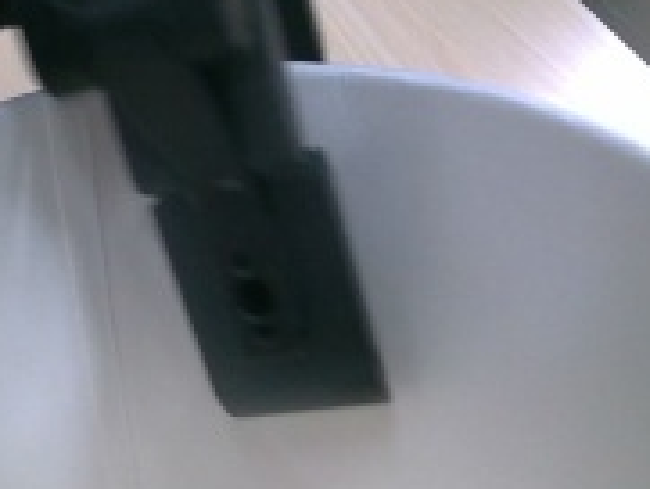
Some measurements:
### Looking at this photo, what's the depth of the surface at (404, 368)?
0.099 meters

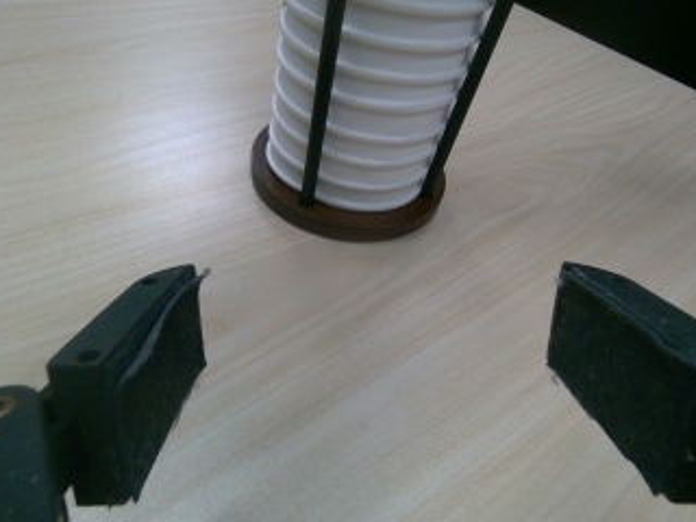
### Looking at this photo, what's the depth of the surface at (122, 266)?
0.197 meters

